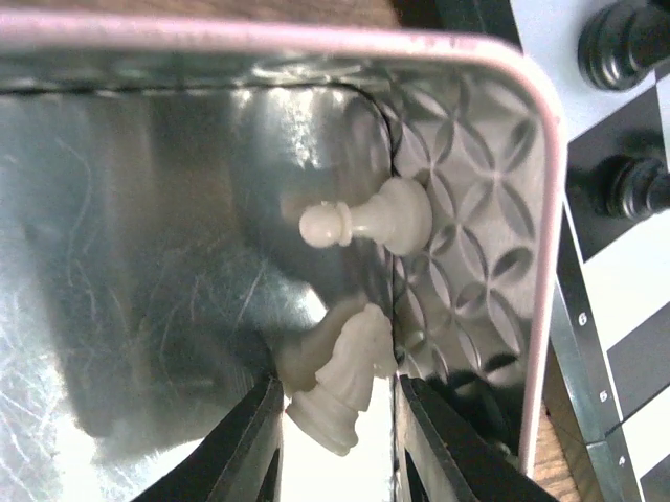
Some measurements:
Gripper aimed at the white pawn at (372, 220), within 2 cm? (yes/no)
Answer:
no
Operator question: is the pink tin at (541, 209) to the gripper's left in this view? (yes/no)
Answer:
no
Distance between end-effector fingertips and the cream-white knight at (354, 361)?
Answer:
1.0 cm
